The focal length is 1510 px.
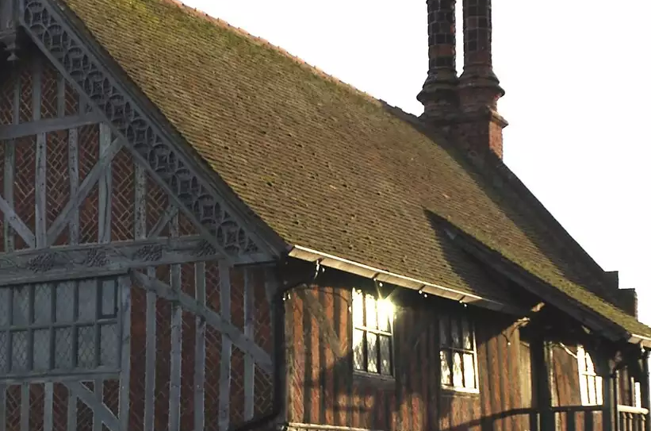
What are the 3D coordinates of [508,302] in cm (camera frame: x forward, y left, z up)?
(2214, -266, -126)

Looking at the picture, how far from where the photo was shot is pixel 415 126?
98.6ft

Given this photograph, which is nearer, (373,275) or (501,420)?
(373,275)

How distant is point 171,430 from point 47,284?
2866mm

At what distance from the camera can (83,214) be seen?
1884 centimetres

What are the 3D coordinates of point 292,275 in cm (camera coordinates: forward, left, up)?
(1734, 38, -69)

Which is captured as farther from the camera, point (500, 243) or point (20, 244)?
point (500, 243)

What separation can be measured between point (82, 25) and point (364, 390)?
5.65 meters

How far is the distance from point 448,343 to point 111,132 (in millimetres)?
5616

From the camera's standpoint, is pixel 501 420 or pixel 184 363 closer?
pixel 184 363

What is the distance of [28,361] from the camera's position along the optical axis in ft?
62.6

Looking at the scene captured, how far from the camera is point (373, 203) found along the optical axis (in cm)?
2136

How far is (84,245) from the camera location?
18703 mm

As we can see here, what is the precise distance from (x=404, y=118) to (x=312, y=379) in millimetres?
13113

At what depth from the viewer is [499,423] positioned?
72.7 feet

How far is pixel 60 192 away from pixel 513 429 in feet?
26.0

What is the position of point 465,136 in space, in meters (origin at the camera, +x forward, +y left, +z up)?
(31.98, -2.92, 1.64)

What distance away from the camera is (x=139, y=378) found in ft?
59.2

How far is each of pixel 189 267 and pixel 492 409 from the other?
6.16 m

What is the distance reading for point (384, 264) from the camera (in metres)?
18.7

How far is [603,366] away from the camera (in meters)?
23.1
